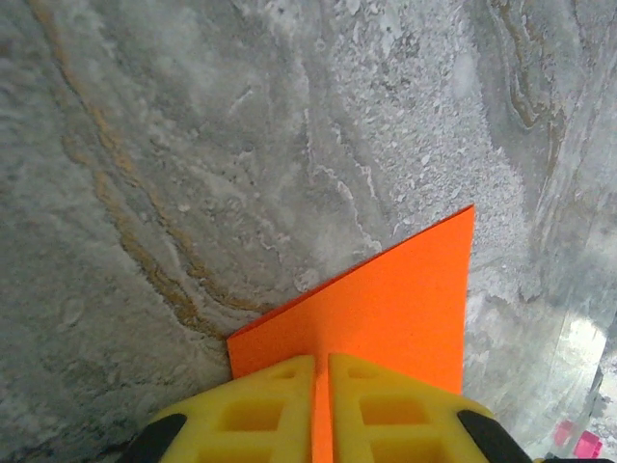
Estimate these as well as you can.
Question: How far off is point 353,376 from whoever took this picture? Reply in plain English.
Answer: From where the picture was taken, point 353,376 is about 7.8 cm away.

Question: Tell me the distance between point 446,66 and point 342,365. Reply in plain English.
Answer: The straight-line distance between point 446,66 and point 342,365 is 8.0 cm.

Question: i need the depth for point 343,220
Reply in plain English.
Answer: Point 343,220 appears at a camera distance of 8.8 cm.

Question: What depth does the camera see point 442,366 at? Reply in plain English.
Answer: Point 442,366 appears at a camera distance of 14.9 cm.

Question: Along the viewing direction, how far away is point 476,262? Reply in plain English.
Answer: Point 476,262 is at a depth of 14.6 cm.

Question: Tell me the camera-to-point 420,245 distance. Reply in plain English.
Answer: In this image, the depth of point 420,245 is roughly 11.4 cm.

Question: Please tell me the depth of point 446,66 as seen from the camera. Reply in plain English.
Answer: Measured from the camera, point 446,66 is 10.0 cm away.

